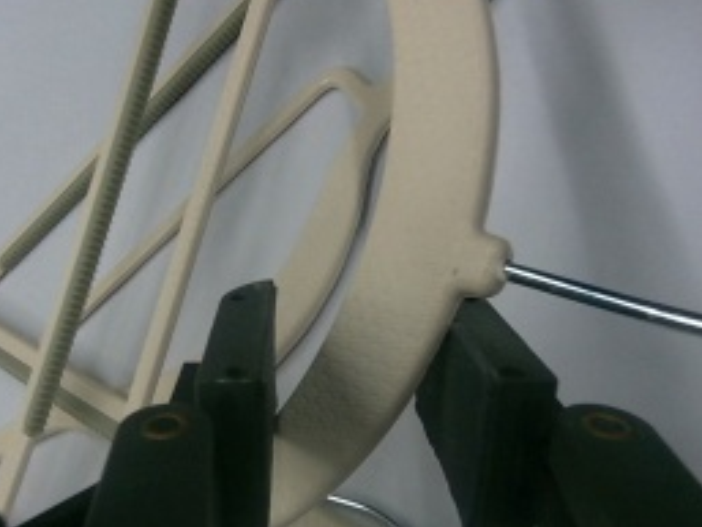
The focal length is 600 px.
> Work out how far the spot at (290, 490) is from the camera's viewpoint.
0.088 m
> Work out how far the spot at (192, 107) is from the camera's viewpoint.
0.221 m
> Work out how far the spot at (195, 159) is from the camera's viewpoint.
0.209 m
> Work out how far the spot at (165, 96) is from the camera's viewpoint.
0.225 m
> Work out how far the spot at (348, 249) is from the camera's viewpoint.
0.166 m
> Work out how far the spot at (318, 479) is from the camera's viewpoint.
0.088 m
